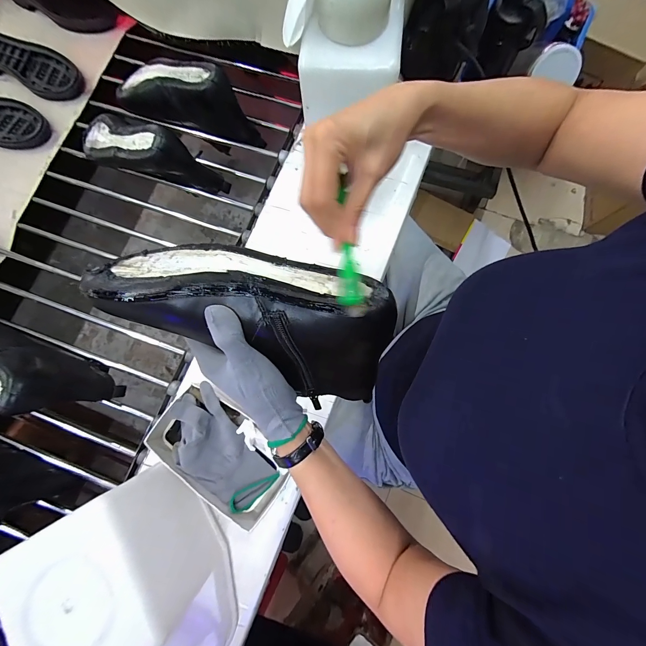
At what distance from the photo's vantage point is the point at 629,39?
36.09 inches

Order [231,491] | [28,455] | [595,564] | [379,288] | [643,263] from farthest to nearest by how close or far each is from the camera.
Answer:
1. [28,455]
2. [231,491]
3. [379,288]
4. [643,263]
5. [595,564]

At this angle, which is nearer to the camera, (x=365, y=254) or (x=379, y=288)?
(x=379, y=288)

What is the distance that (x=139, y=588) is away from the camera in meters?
0.287

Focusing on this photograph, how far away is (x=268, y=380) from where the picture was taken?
0.263 metres

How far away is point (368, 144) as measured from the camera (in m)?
0.224

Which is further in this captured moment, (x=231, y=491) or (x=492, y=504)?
(x=231, y=491)

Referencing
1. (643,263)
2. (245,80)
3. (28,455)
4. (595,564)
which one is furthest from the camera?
(245,80)

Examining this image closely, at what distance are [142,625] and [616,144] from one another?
0.597m

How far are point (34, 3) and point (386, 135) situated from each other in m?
0.961

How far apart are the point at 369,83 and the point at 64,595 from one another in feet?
2.154

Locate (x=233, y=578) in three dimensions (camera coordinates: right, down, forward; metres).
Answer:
(-0.125, 0.355, 0.426)

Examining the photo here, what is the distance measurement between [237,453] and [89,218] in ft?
1.730

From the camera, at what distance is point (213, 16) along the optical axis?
0.510 m

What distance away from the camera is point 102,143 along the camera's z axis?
20.96 inches

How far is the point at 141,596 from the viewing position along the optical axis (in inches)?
11.22

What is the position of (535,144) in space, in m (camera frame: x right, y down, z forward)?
(0.212, -0.178, 0.305)

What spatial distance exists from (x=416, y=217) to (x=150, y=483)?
1.009 m

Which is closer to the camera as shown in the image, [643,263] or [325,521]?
[643,263]

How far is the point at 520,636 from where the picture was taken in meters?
0.143

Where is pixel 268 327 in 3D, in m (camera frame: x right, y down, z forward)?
(-0.045, 0.004, 0.252)

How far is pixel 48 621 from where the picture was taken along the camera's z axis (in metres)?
0.281
